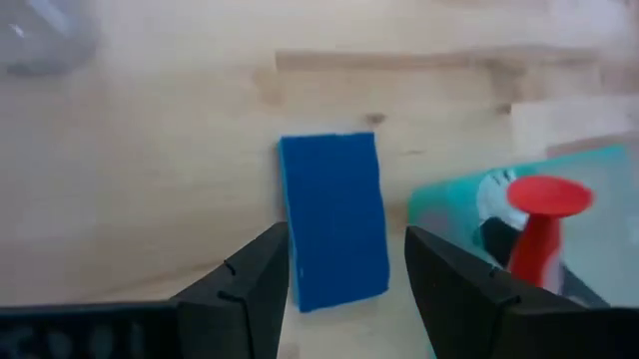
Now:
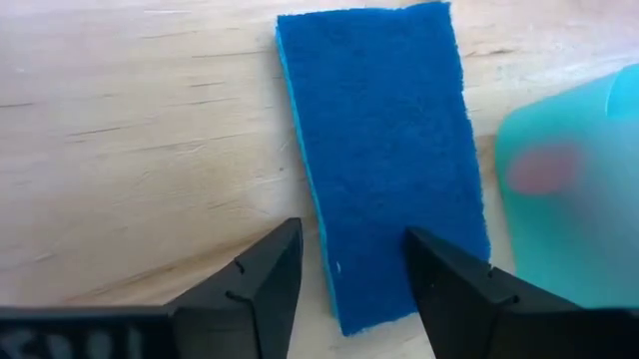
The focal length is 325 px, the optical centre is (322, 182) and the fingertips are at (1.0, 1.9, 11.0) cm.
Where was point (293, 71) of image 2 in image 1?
[288, 168]
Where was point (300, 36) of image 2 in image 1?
[293, 149]
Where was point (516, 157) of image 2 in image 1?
[419, 214]
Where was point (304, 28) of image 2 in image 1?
[296, 144]
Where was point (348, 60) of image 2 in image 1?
[319, 160]
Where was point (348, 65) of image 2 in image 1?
[319, 162]
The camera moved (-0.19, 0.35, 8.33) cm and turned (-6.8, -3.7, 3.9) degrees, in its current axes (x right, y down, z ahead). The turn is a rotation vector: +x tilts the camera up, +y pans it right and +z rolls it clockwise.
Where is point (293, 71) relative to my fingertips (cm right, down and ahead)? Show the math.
In image 1: (288, 168)
Lens distortion: small
Without the rotation = (288, 168) rotated by (6.8, 3.7, -3.9) degrees = (307, 131)
Parallax in y = 131 - 71 = 60 px
Pixels from centre = 131 - 182 = -51 px
Depth = (focal length × move down - pixels from centre × move ahead) / parallax = (325 × 0.35 - (-51) × 8.33) / 60 = (113.75 - (-424.83)) / 60 = 538.58 / 60 = 9.0 cm
Right of the camera = (x - centre x) × depth / focal length = (293 - 322) × 9.0 / 325 = -0.8 cm
Down from the camera = (y - centre y) × depth / focal length = (71 - 182) × 9.0 / 325 = -3.1 cm
Offset = (right, down, depth) - fingertips = (-0.8, -3.1, 9.0) - (1.0, 1.9, 11.0) = (-1.8, -5.0, -2.0) cm
Would the fingertips close on that exact spot? no
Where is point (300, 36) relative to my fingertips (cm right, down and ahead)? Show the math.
In image 1: (293, 149)
Lens distortion: small
Without the rotation = (293, 149) rotated by (6.8, 3.7, -3.9) degrees = (310, 111)
Parallax in y = 111 - 36 = 75 px
Pixels from centre = 111 - 182 = -71 px
Depth = (focal length × move down - pixels from centre × move ahead) / parallax = (325 × 0.35 - (-71) × 8.33) / 75 = (113.75 - (-591.43)) / 75 = 705.18 / 75 = 9.4 cm
Right of the camera = (x - centre x) × depth / focal length = (300 - 322) × 9.4 / 325 = -0.6 cm
Down from the camera = (y - centre y) × depth / focal length = (36 - 182) × 9.4 / 325 = -4.2 cm
Offset = (right, down, depth) - fingertips = (-0.6, -4.2, 9.4) - (1.0, 1.9, 11.0) = (-1.6, -6.1, -1.6) cm
Would the fingertips close on that exact spot? no
